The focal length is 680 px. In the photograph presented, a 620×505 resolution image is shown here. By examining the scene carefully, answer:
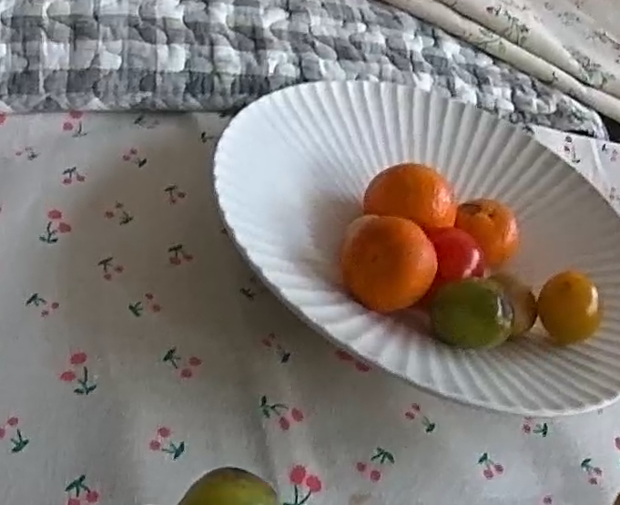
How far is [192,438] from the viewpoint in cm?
22.4

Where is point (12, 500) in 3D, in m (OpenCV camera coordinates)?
(-0.095, 0.078, 0.191)

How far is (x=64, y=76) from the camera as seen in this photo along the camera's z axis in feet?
1.092

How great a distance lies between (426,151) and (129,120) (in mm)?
159

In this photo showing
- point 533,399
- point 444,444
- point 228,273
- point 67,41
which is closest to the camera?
point 533,399

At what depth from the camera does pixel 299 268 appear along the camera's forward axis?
26.5 centimetres

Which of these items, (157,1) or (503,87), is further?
(503,87)

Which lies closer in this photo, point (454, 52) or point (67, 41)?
point (67, 41)

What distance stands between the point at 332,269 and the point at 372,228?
0.030m

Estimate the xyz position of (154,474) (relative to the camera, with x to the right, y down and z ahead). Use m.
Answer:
(-0.051, 0.073, 0.211)

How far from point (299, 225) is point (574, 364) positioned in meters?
0.130

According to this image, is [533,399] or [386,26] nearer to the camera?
[533,399]

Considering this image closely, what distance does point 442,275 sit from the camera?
279mm

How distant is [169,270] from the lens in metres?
0.279

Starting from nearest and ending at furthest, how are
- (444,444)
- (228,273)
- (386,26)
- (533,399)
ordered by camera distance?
(533,399) < (444,444) < (228,273) < (386,26)

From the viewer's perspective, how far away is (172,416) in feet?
0.747

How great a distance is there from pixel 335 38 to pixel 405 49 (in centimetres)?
4.7

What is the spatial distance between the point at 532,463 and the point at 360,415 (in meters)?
0.075

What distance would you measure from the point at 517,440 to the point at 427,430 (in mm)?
42

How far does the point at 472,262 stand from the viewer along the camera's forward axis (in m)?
0.284

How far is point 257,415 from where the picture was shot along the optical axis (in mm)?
238

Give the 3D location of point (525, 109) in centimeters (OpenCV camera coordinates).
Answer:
(14.4, -9.8, 43.3)

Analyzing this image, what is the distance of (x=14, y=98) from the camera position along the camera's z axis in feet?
1.063
